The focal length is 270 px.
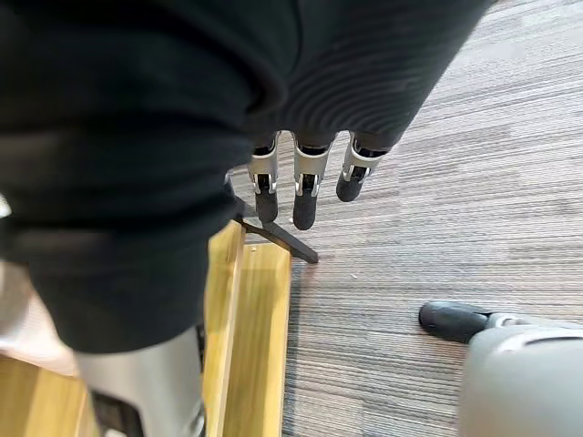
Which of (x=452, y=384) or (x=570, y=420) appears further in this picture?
(x=452, y=384)

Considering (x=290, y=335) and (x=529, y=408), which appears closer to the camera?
(x=529, y=408)

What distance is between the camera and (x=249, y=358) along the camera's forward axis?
0.525m

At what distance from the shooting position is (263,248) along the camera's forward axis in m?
0.581

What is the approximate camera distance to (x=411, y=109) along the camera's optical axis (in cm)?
7.5

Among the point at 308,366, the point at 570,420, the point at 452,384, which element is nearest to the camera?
the point at 570,420

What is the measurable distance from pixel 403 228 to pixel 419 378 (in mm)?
280

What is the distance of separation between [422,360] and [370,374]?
9.8cm

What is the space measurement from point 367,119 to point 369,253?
1.767 feet

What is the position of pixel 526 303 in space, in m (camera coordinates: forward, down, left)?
(0.448, 0.121, -0.401)

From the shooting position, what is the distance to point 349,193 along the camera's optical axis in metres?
0.156

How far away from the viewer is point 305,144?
10.1 centimetres

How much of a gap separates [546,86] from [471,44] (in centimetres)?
18.8

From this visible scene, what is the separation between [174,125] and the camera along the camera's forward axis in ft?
0.137

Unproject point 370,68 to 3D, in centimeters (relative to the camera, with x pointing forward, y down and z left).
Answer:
(5.6, -3.3, -1.8)

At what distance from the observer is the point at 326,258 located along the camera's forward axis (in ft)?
2.042

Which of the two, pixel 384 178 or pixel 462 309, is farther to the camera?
pixel 384 178

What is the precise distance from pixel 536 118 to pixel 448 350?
46.8cm

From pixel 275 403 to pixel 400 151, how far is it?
0.573 meters

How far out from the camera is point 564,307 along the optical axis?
425 millimetres

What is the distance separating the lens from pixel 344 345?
0.555 meters

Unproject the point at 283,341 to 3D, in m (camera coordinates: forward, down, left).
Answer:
(0.520, 0.212, 0.001)

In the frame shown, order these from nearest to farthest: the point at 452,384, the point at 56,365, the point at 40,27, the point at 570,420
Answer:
the point at 40,27 < the point at 570,420 < the point at 56,365 < the point at 452,384
